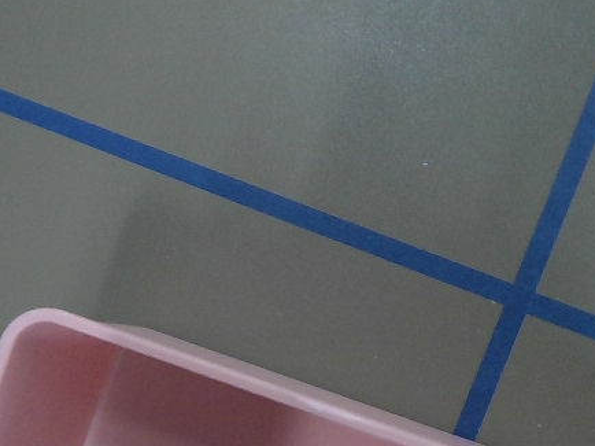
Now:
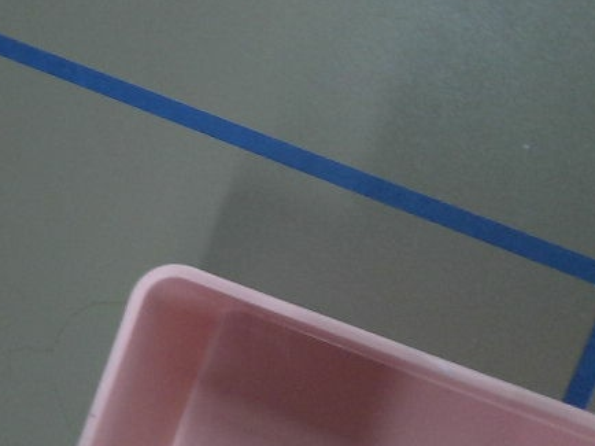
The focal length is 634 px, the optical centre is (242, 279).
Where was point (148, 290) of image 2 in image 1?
[18, 335]
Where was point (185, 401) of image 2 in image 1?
[89, 426]
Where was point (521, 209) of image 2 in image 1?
[421, 226]
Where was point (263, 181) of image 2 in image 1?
[166, 200]
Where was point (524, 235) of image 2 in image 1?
[423, 252]
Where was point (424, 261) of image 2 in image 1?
[326, 279]
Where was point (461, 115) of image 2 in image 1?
[361, 133]
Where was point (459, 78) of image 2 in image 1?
[360, 95]
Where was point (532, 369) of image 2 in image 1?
[432, 385]
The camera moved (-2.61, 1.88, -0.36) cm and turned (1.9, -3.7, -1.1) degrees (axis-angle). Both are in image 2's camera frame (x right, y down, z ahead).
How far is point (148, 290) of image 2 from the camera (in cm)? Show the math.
Same point in image 1: (18, 335)
Lens distortion: small
Without the rotation = (18, 335) rotated by (-1.9, 3.7, 1.1) degrees = (61, 351)
Disparity in x = 61 − 148 = -87 px
Pixels from centre = 61 − 242 = -181 px
Depth = (focal length × move right − pixels from centre × move ahead) ÷ disparity = (634 × (-2.61) − (-181) × (-0.36)) ÷ (-87) = (-1654.74 − 65.16) ÷ (-87) = -1719.9 ÷ (-87) = 19.8 cm
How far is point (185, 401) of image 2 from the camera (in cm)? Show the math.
Same point in image 1: (89, 426)
Lens distortion: small
Without the rotation = (89, 426) rotated by (-1.9, 3.7, 1.1) degrees = (128, 444)
Disparity in x = 128 − 185 = -57 px
Pixels from centre = 128 − 242 = -114 px
Depth = (focal length × move right − pixels from centre × move ahead) ÷ disparity = (634 × (-2.61) − (-114) × (-0.36)) ÷ (-57) = (-1654.74 − 41.04) ÷ (-57) = -1695.78 ÷ (-57) = 29.8 cm
